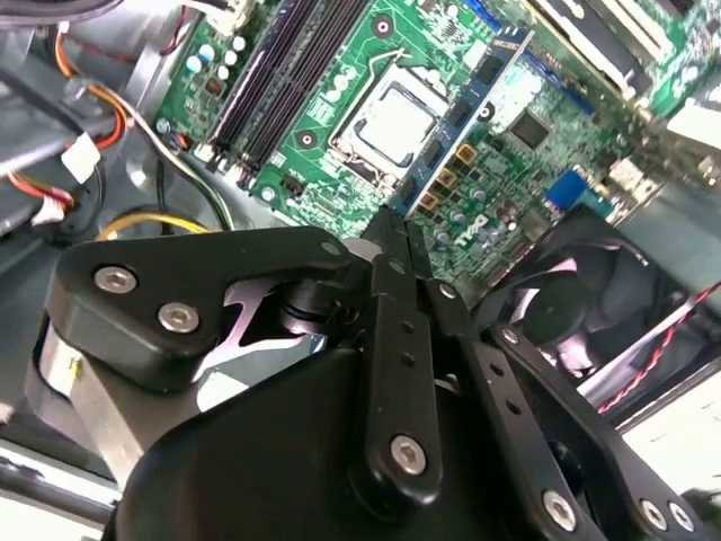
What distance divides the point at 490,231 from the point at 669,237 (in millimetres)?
106

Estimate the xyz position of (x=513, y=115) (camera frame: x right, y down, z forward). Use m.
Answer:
(0.091, -0.090, 0.262)

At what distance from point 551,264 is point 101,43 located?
283 mm

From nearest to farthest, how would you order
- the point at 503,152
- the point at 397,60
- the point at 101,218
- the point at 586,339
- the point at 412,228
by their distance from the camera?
the point at 412,228
the point at 586,339
the point at 397,60
the point at 503,152
the point at 101,218

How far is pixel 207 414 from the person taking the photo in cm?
6.5

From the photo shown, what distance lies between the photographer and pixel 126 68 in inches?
10.23

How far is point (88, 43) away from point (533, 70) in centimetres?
25.5

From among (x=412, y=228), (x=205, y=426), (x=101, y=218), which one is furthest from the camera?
(x=101, y=218)

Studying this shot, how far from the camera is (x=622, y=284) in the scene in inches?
7.54

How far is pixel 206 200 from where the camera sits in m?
0.280

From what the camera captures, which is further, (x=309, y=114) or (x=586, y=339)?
(x=309, y=114)

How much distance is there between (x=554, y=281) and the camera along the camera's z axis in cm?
22.1

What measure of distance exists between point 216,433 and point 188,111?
0.242 meters

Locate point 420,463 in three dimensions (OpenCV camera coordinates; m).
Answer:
(0.009, 0.028, 0.063)

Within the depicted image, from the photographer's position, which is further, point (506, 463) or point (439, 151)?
point (439, 151)

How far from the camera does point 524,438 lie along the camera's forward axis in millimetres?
77

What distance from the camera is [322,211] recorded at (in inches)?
11.46

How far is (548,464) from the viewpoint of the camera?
7.3 cm

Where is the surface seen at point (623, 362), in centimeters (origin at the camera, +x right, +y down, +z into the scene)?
(10.0, 3.6, 16.8)

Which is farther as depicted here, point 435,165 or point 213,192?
point 213,192

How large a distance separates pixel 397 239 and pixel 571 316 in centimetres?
10.4

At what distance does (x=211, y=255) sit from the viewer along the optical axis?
91mm

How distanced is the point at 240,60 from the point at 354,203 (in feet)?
0.346
